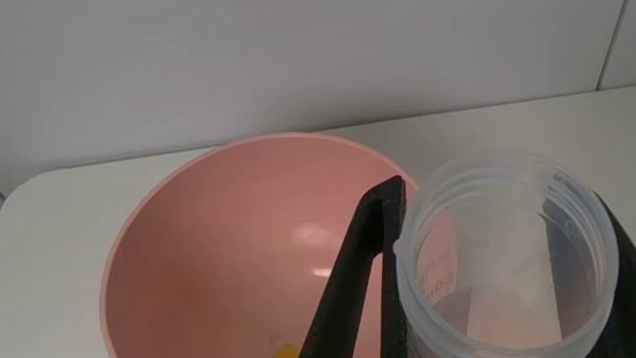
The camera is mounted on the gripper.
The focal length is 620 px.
What's the z-distance of the point at <611, 21> from the camera (inches)? 14.2
What's the z-distance of the point at <267, 160> from the camera (inches)? 12.9
What's the z-distance of the point at <313, 256> from the camera (inches)? 13.7
What's the z-distance of the point at <630, 98> from the camera (inches)? 15.7
What's the z-distance of the point at <633, 219> from the camera (inches)? 13.7
What's the z-distance of the point at <100, 311> from the camera (inches)? 10.9
What is the Euclidean distance between the point at <611, 21> and the point at <630, 98> (inches)? 2.6
